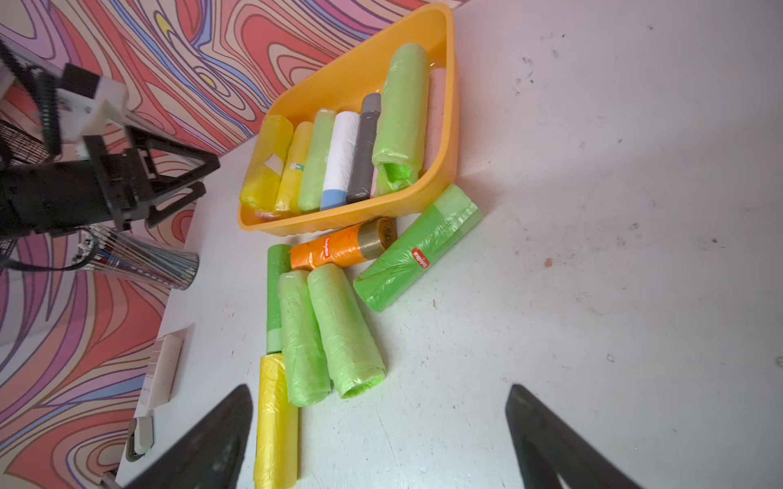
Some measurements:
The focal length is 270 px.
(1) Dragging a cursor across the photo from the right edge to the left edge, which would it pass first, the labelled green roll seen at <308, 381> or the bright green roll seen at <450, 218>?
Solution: the bright green roll
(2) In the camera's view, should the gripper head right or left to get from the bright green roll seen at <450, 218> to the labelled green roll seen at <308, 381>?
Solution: left
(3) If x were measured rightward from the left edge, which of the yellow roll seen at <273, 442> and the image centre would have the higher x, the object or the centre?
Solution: the centre
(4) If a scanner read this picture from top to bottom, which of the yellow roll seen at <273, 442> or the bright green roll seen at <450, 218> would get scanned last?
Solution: the yellow roll
